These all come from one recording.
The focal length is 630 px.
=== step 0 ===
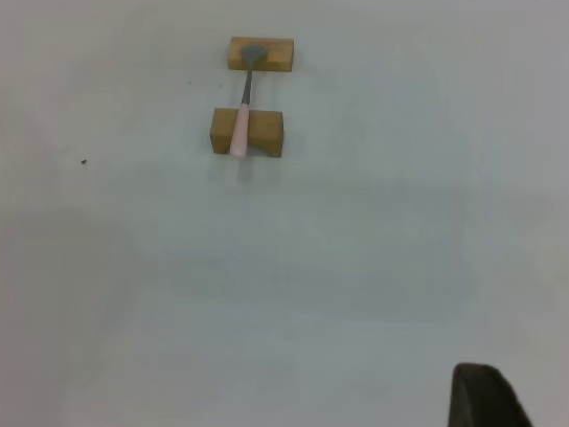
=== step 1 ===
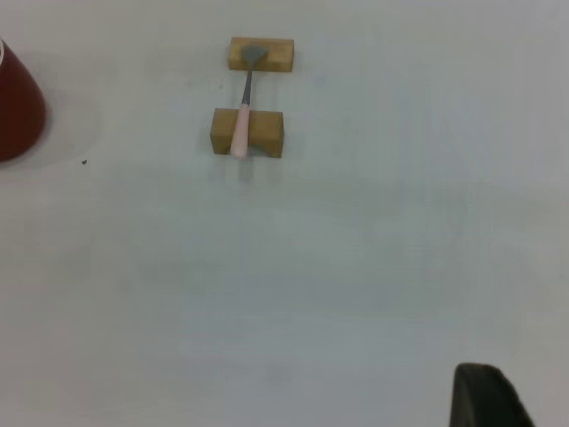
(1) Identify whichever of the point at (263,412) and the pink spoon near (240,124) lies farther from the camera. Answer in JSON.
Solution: {"estimate": "pink spoon near (240,124)"}
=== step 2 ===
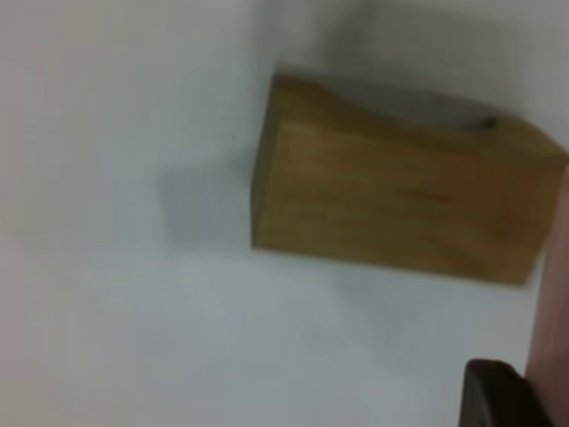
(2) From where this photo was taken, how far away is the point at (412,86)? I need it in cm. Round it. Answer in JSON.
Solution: {"estimate_cm": 16}
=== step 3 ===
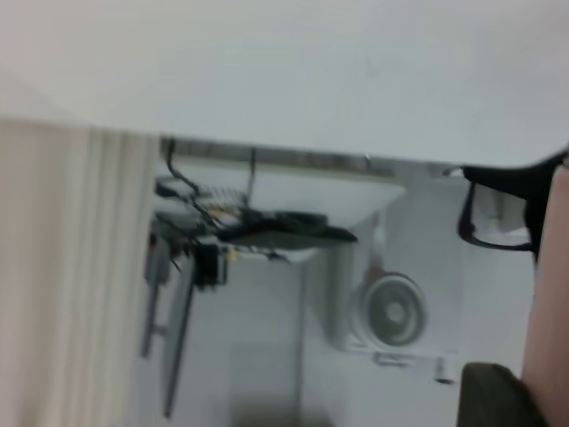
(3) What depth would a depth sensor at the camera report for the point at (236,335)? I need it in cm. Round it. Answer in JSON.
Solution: {"estimate_cm": 343}
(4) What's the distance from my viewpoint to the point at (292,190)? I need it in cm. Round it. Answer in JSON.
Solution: {"estimate_cm": 139}
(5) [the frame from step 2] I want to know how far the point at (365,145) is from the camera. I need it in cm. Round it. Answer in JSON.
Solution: {"estimate_cm": 13}
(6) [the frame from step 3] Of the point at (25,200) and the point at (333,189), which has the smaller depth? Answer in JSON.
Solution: {"estimate": "point at (25,200)"}
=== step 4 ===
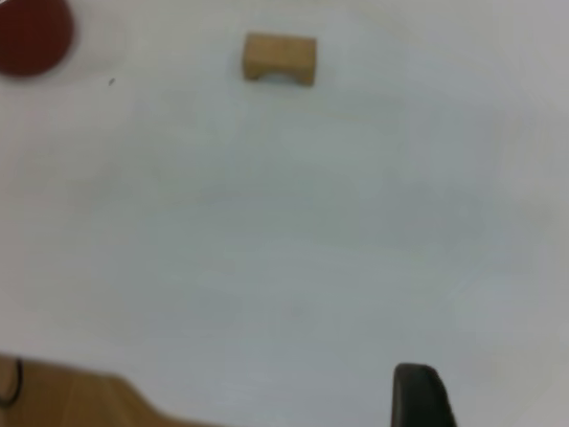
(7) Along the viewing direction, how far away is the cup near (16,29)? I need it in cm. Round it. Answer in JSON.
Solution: {"estimate_cm": 51}
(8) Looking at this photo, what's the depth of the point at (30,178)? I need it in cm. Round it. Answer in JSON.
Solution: {"estimate_cm": 53}
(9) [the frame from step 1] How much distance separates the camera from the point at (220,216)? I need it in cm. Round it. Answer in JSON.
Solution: {"estimate_cm": 54}
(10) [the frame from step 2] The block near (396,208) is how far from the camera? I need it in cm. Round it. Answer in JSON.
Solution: {"estimate_cm": 14}
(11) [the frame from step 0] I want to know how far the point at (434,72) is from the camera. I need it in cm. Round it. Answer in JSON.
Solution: {"estimate_cm": 61}
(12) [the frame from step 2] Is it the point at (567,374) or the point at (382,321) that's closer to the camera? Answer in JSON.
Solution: {"estimate": "point at (567,374)"}
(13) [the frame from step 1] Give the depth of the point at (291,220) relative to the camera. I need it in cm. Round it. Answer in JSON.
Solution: {"estimate_cm": 53}
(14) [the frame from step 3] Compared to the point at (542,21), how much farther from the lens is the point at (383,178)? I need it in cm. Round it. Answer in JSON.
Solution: {"estimate_cm": 86}
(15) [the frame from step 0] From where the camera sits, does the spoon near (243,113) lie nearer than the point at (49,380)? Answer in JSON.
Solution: {"estimate": false}
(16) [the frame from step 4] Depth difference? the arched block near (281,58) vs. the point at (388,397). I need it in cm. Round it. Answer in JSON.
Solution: {"estimate_cm": 9}
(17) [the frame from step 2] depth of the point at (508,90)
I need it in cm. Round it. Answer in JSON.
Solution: {"estimate_cm": 16}
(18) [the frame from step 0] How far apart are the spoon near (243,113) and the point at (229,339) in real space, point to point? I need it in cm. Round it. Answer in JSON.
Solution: {"estimate_cm": 19}
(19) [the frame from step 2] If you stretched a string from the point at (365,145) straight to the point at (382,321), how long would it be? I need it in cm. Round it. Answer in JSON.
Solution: {"estimate_cm": 8}
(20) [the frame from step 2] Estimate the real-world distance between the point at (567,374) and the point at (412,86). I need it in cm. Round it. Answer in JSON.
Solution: {"estimate_cm": 8}
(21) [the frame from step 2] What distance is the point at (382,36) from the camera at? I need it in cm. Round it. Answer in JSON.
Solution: {"estimate_cm": 15}
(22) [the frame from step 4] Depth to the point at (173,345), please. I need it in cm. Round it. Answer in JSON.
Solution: {"estimate_cm": 47}
